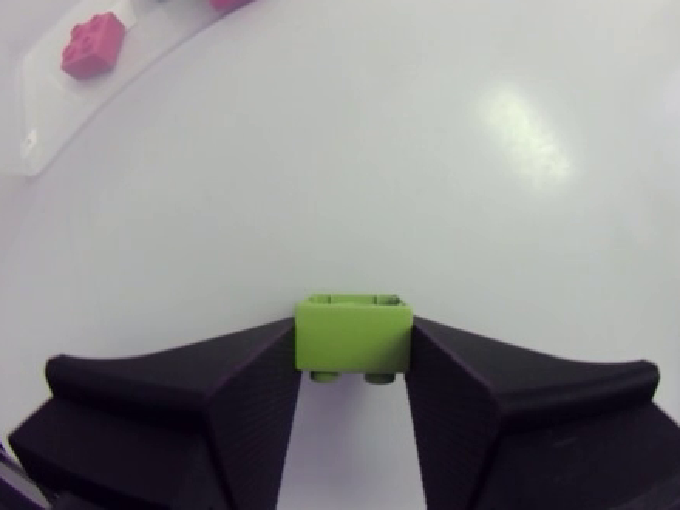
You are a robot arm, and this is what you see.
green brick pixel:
column 353, row 333
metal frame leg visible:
no
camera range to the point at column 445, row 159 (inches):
5.4
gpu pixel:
no gpu in this image
